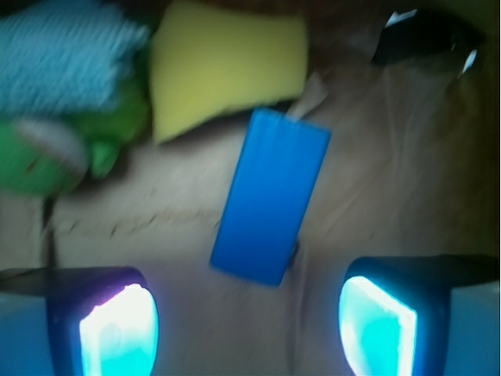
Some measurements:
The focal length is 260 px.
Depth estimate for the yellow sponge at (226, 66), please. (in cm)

Around 8.6 centimetres

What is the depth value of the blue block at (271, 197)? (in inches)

Around 3.8 inches

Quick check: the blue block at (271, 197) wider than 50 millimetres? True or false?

False

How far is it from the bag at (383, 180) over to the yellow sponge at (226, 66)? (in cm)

Around 8.6 centimetres

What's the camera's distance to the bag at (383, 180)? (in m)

Around 0.117 metres

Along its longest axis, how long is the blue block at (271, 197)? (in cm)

Around 6.3 centimetres

